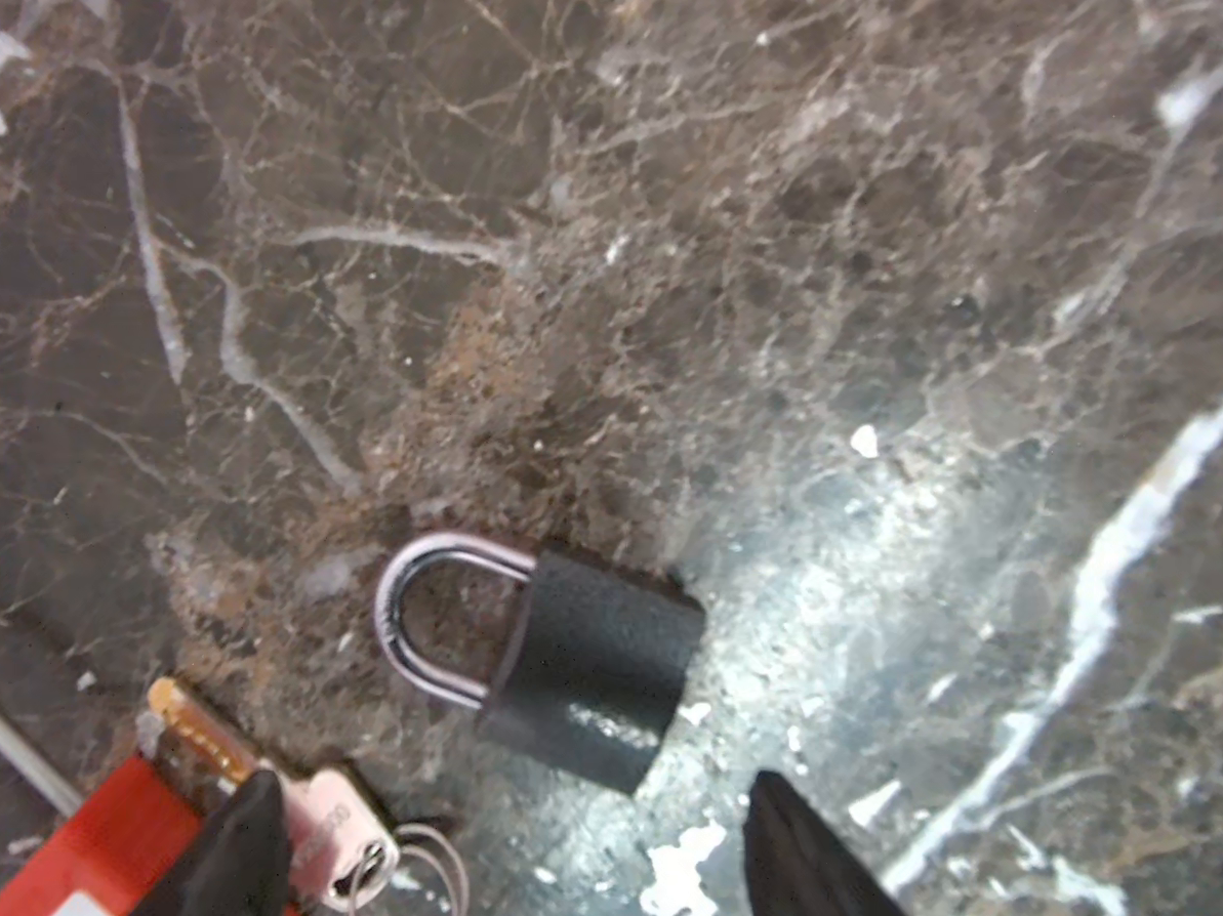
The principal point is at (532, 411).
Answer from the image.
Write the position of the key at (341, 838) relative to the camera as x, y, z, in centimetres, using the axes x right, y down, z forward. (-3.0, 7.1, 12.4)
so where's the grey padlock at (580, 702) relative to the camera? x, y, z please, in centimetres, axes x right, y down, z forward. (1.1, 4.2, 10.8)
